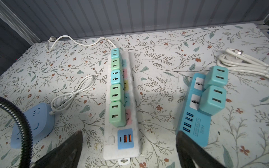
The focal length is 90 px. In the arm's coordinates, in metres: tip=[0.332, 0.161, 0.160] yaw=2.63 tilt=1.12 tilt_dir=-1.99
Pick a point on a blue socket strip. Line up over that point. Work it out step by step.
Blue socket strip: pixel (202, 123)
Where the gripper would land: (139, 146)
Gap right in the image ≈ 0.127 m
Gap up in the image ≈ 0.033 m
Image right, in the arm's axes = (cos(yaw), sin(yaw)) = (cos(2.63), sin(2.63)) = (-0.872, 0.490)
Image up, in the arm's axes = (-sin(yaw), cos(yaw)) = (-0.490, -0.872)
Move = gap right × image right + gap up × image up = 0.127 × (-0.872, 0.490) + 0.033 × (-0.490, -0.872) = (-0.127, 0.033) m
Target = tip + move = (0.332, 0.161) + (-0.127, 0.033) = (0.205, 0.194) m
Length of the move = √((-0.127)² + 0.033²) = 0.131 m
Already lined up (within 0.02 m)? 0.131 ≥ 0.02, so no
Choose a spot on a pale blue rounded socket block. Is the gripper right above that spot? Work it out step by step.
Pale blue rounded socket block: pixel (34, 119)
Where the gripper would land: (139, 146)
Gap right in the image ≈ -0.299 m
Gap up in the image ≈ 0.067 m
Image right, in the arm's axes = (cos(yaw), sin(yaw)) = (cos(2.63), sin(2.63)) = (-0.872, 0.490)
Image up, in the arm's axes = (-sin(yaw), cos(yaw)) = (-0.490, -0.872)
Move = gap right × image right + gap up × image up = -0.299 × (-0.872, 0.490) + 0.067 × (-0.490, -0.872) = (0.228, -0.205) m
Target = tip + move = (0.332, 0.161) + (0.228, -0.205) = (0.560, -0.044) m
Length of the move = √(0.228² + (-0.205)²) = 0.307 m
Lined up (within 0.02 m)? 0.307 ≥ 0.02, so no
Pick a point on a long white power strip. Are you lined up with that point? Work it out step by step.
Long white power strip: pixel (133, 87)
Where the gripper would land: (139, 146)
Gap right in the image ≈ -0.010 m
Gap up in the image ≈ 0.136 m
Image right, in the arm's axes = (cos(yaw), sin(yaw)) = (cos(2.63), sin(2.63)) = (-0.872, 0.490)
Image up, in the arm's axes = (-sin(yaw), cos(yaw)) = (-0.490, -0.872)
Move = gap right × image right + gap up × image up = -0.010 × (-0.872, 0.490) + 0.136 × (-0.490, -0.872) = (-0.058, -0.123) m
Target = tip + move = (0.332, 0.161) + (-0.058, -0.123) = (0.274, 0.038) m
Length of the move = √((-0.058)² + (-0.123)²) = 0.136 m
Lined up (within 0.02 m)? 0.136 ≥ 0.02, so no
